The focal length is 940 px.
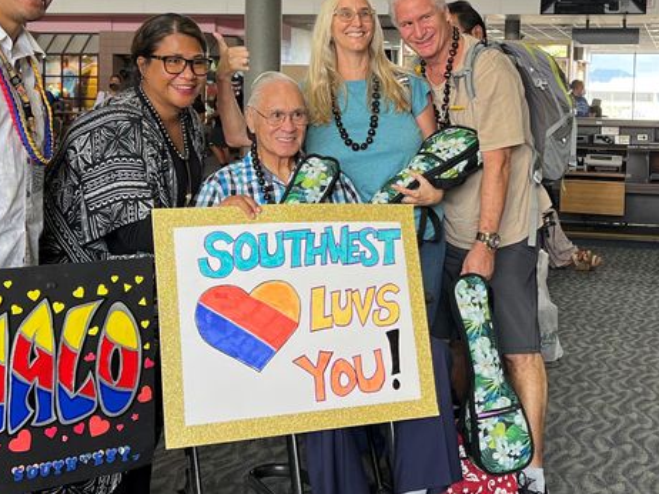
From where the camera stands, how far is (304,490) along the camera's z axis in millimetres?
2299

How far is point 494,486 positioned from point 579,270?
193 inches

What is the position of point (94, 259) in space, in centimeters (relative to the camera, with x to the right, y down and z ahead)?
(-57, 2, 238)

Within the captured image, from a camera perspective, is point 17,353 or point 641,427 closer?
point 17,353

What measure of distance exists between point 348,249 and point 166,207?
45 cm

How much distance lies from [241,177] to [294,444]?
65 centimetres

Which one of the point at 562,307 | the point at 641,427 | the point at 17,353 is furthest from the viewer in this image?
the point at 562,307

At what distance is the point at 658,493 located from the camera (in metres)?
3.01

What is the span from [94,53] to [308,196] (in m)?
15.4

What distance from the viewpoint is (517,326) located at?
2712 mm

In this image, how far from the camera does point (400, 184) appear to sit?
2407mm

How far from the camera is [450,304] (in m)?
2.72

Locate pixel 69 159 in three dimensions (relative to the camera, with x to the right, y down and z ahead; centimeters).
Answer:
(-63, -22, 233)

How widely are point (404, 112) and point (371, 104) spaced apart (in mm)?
102

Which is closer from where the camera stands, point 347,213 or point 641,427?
point 347,213

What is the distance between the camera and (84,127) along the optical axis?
2.33 meters

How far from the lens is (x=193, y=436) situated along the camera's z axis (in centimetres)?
207

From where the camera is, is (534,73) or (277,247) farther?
(534,73)

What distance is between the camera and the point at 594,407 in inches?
153

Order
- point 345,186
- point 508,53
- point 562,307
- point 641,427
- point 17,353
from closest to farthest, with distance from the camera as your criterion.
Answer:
point 17,353 < point 345,186 < point 508,53 < point 641,427 < point 562,307

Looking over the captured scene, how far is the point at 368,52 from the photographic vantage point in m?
2.50

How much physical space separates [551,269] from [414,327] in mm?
5242

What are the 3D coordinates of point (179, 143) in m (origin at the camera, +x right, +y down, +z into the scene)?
(-0.40, -0.28, 2.51)
